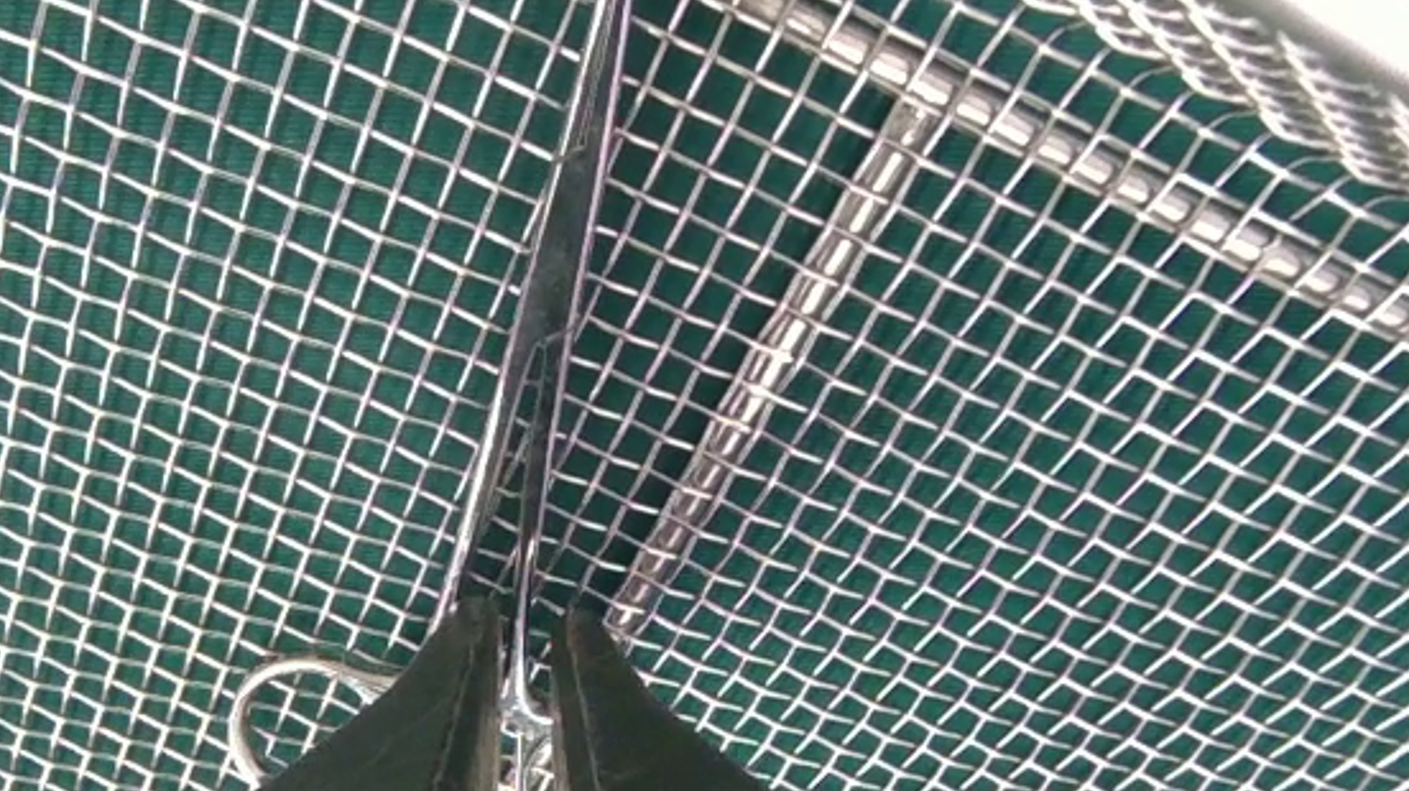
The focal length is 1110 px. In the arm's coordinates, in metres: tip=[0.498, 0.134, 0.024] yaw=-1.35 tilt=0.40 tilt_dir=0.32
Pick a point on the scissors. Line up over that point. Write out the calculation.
Scissors: at (544, 317)
Where the gripper would land: (521, 625)
Offset right in the image: about 0.004 m
Offset up in the image: about 0.044 m
Image right, in the arm's axes = (cos(yaw), sin(yaw)) = (cos(-1.35), sin(-1.35)) = (0.219, -0.976)
Image up, in the arm's axes = (-sin(yaw), cos(yaw)) = (0.976, 0.219)
Move = offset right * image right + offset up * image up = 0.004 * (0.219, -0.976) + 0.044 * (0.976, 0.219) = (0.044, 0.006) m
New position = tip + move = (0.498, 0.134) + (0.044, 0.006) = (0.542, 0.140) m
Length of the move = sqrt(0.044^2 + 0.006^2) = 0.044 m
Lined up before moving (within 0.02 m)? 0.044 >= 0.02, so no
